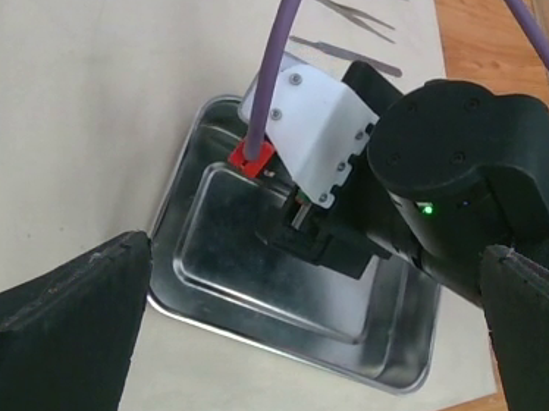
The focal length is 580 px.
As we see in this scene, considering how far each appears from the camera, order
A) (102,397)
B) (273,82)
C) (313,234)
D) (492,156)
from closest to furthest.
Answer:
1. (102,397)
2. (492,156)
3. (273,82)
4. (313,234)

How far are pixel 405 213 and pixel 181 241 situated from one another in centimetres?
21.6

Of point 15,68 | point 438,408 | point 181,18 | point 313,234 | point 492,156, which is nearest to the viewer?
point 492,156

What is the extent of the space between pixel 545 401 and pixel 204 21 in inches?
16.02

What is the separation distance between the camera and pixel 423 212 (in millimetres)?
220

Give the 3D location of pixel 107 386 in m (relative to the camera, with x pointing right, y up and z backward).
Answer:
(-0.036, -0.039, -0.128)

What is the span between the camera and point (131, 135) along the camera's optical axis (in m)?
0.407

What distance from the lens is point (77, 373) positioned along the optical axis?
0.363 ft

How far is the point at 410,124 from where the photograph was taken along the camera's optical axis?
0.230m

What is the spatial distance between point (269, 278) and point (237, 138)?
0.360 feet

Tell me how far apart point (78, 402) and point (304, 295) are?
0.343 m

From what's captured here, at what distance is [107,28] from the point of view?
16.28 inches

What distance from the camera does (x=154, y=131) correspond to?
0.416 m

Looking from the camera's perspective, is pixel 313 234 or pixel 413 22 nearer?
pixel 313 234

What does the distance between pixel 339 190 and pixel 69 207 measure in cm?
18.1

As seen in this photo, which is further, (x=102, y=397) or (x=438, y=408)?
(x=438, y=408)

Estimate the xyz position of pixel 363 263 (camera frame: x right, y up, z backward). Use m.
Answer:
(0.061, -0.039, -0.391)

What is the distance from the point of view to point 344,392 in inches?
17.70

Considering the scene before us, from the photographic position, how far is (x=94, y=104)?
399 mm

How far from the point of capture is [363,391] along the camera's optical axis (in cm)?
45.8

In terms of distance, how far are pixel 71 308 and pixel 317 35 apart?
0.441m

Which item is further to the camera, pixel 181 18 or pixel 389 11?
pixel 389 11

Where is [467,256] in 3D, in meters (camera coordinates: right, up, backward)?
(0.083, -0.022, -0.243)
